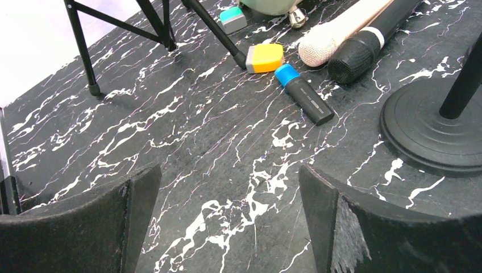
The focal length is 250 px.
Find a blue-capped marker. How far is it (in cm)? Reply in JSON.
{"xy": [304, 94], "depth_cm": 30.5}
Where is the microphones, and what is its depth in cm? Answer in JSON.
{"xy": [335, 37], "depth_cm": 31.2}
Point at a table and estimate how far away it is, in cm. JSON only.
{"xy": [230, 199], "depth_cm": 27.1}
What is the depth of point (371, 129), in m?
0.27
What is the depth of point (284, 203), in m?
0.25
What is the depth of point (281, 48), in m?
0.36
